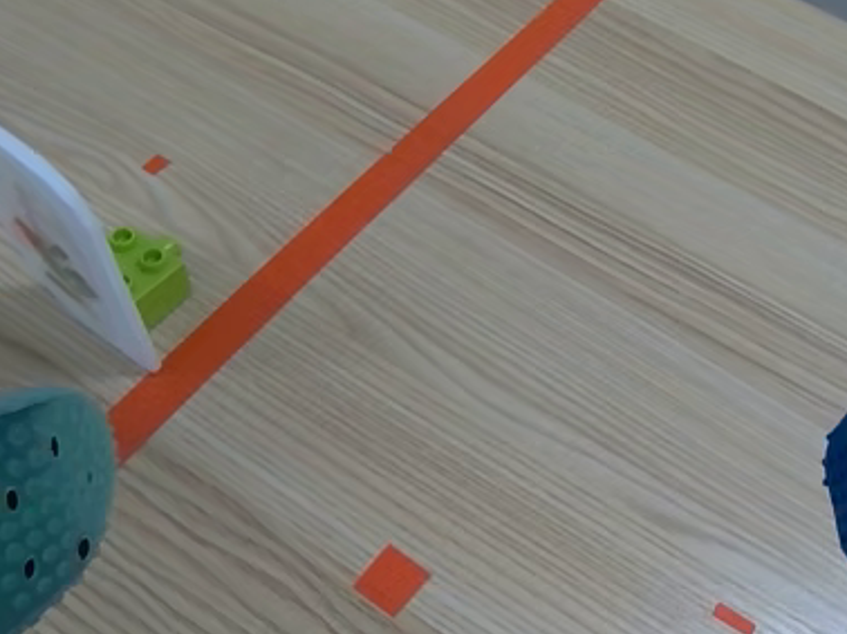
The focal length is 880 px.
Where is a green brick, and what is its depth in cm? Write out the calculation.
Location: (151, 272)
Edges: (138, 228), (171, 311)
Size in the image = √((171 - 138)² + (311 - 228)²) = 89 px
Real size ≈ 3.5 cm
Distance = focal length × real size / size in the image = 880 × 3.5 / 89 = 34.6 cm
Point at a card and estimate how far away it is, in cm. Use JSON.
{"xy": [54, 240], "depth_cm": 29.0}
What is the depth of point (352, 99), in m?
0.413
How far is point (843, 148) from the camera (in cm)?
42.9
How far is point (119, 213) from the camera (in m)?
0.367
